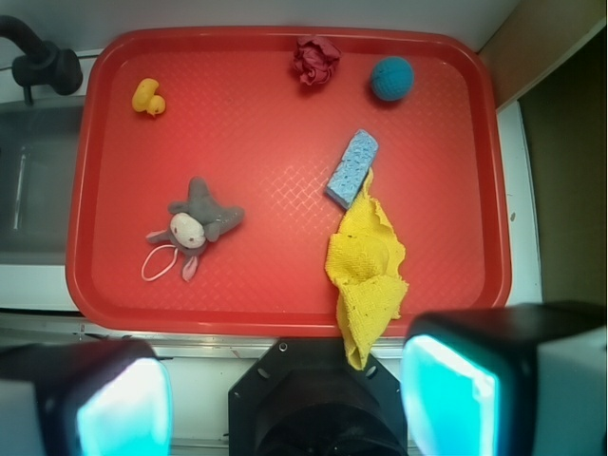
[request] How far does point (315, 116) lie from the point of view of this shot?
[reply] Its depth is about 31.6 cm.
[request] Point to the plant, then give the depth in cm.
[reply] This image doesn't seem to have a plant in it.
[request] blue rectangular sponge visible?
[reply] Yep.
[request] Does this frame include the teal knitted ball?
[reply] Yep.
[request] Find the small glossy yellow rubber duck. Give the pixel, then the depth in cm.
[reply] (146, 97), 29.4 cm
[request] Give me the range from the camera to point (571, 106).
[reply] Around 27.4 cm.
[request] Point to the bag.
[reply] I can't find the bag in this picture.
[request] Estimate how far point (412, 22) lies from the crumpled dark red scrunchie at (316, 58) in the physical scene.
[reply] Somewhere around 11.7 cm.
